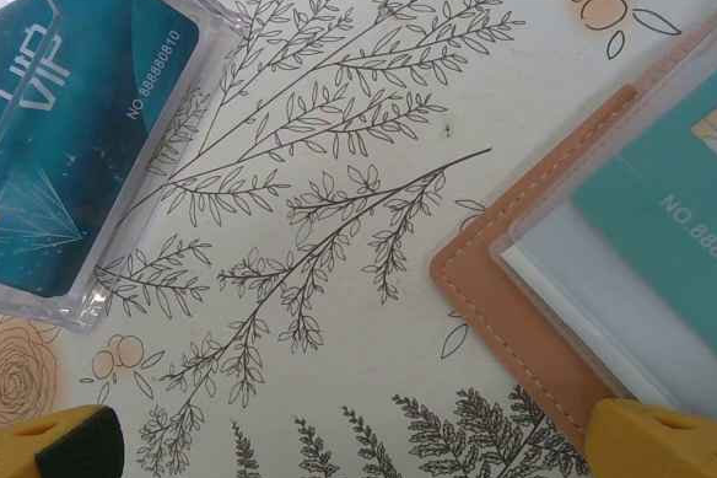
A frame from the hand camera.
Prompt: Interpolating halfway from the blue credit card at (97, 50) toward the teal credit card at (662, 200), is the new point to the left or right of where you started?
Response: Right

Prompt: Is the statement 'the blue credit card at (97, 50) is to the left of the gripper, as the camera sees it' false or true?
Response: True

